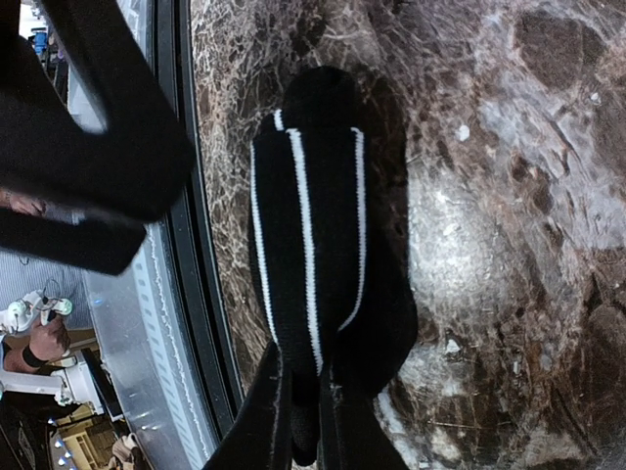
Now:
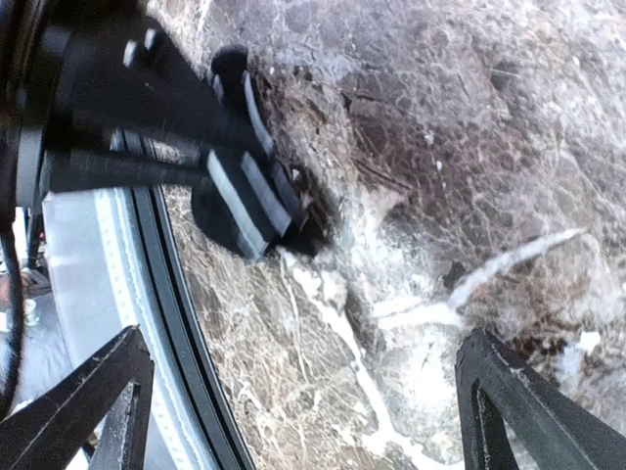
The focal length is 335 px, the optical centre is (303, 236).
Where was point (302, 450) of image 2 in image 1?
out of view
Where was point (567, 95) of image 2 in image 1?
out of view
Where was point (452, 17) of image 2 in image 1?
out of view
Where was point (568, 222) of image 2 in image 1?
out of view
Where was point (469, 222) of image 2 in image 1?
out of view
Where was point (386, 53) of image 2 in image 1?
out of view
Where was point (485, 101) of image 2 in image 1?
out of view
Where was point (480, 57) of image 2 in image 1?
out of view
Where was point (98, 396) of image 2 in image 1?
on the gripper
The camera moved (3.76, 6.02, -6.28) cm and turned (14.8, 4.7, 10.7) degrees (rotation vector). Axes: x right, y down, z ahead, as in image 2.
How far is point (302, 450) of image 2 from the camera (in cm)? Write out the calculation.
In image 1: out of view, so can't triangulate
Depth ≈ 14.0 cm
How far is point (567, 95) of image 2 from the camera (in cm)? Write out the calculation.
In image 1: out of view, so can't triangulate
Depth ≈ 6.6 cm
